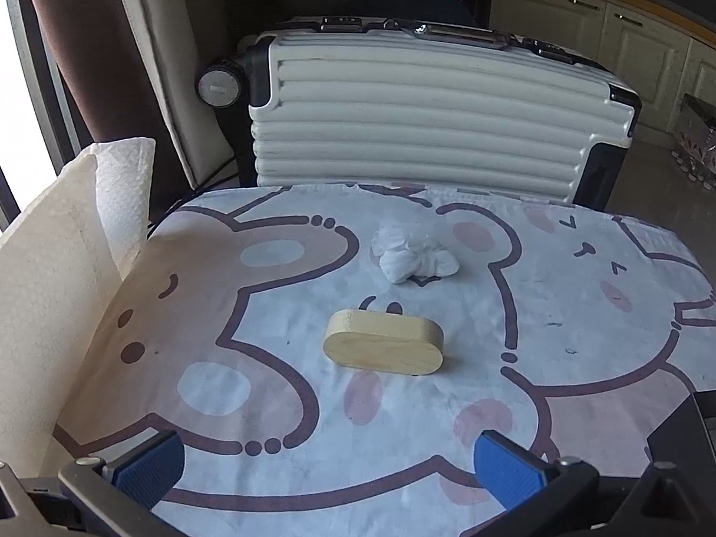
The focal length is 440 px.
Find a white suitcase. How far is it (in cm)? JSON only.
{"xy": [425, 120], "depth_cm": 45.0}
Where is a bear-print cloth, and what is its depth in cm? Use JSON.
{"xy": [271, 315], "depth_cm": 39.1}
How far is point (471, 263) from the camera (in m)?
0.431
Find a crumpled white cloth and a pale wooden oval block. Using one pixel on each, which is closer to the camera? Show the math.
Crumpled white cloth: at (413, 257), depth ≈ 39.3 cm
Pale wooden oval block: at (383, 350), depth ≈ 33.0 cm
Compare the depths: 33.0 < 39.3
Answer: pale wooden oval block
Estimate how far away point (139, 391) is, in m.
0.345
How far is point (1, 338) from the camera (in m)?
0.252
